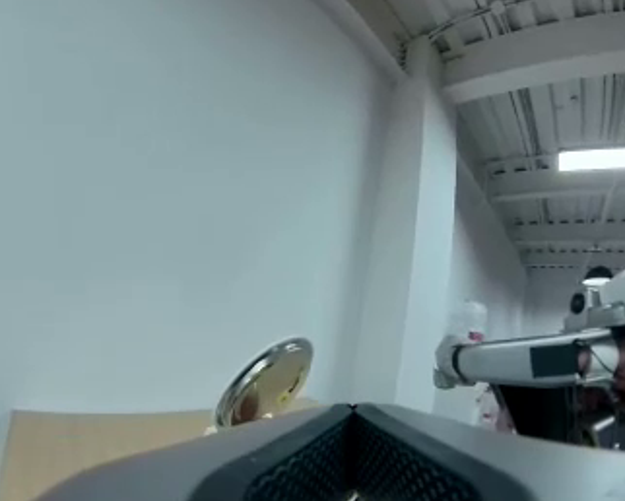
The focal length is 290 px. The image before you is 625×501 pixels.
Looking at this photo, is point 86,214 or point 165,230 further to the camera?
point 165,230

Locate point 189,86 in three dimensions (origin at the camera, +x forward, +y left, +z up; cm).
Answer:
(80.2, 38.3, 50.0)

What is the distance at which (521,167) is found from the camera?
8.191ft

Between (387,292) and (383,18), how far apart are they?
4.968 feet

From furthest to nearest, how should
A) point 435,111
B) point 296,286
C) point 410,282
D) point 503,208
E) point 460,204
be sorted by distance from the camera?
1. point 503,208
2. point 460,204
3. point 435,111
4. point 410,282
5. point 296,286

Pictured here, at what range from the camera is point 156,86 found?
2.414 feet

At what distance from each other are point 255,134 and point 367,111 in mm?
714

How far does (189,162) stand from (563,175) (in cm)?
319.9

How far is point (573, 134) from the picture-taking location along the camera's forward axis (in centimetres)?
190.0

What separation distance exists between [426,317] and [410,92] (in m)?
1.241

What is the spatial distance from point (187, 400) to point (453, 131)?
1940mm

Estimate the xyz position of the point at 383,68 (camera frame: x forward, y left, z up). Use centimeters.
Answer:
(147.4, -38.8, 103.6)

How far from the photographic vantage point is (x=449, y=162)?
62.03 inches

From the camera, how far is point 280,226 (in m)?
1.050

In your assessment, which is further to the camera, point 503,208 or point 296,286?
point 503,208

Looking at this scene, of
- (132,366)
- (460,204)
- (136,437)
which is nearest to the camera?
(136,437)

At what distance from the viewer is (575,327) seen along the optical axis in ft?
0.560

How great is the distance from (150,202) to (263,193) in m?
0.372

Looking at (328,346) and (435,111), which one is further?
(435,111)

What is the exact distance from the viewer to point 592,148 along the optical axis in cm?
130.2

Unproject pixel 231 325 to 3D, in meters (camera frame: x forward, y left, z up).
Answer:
(0.919, 0.261, -0.240)

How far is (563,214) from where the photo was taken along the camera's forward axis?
3.033 metres

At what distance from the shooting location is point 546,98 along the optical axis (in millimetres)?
1684
